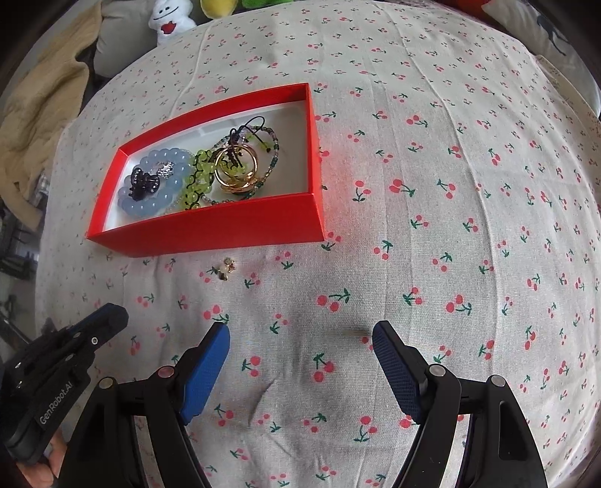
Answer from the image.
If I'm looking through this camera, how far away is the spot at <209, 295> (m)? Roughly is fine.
about 0.15 metres

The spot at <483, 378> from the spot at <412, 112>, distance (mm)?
about 215 millimetres

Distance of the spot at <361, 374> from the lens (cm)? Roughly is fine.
about 12 centimetres

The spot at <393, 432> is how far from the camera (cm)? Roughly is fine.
about 10 centimetres

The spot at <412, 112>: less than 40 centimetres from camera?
yes

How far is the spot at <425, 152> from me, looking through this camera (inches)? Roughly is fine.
about 6 inches

